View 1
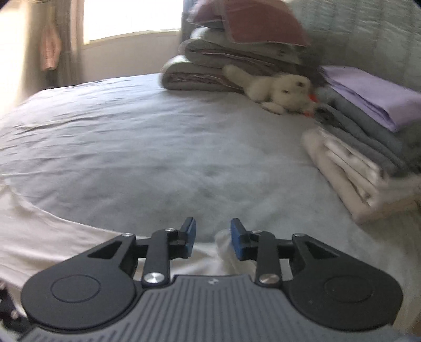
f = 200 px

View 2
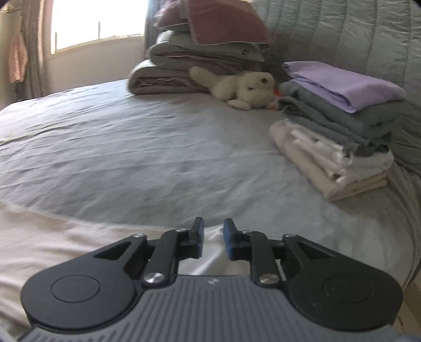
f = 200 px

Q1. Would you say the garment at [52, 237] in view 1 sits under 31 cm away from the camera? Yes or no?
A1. yes

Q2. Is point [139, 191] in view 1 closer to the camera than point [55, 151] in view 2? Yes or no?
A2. yes

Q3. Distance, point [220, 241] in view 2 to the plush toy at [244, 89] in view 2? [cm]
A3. roughly 53.2 cm

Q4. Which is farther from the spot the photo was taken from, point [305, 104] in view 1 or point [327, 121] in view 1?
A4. point [305, 104] in view 1

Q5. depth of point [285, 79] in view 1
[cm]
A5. roughly 51.5 cm

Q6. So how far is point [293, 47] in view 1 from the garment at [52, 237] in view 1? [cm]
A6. roughly 92.1 cm

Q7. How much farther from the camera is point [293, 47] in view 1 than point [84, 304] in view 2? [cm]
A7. 59.6 cm

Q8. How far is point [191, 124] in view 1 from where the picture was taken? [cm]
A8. roughly 43.9 cm

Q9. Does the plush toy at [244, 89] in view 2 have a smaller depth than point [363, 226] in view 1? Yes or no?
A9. no

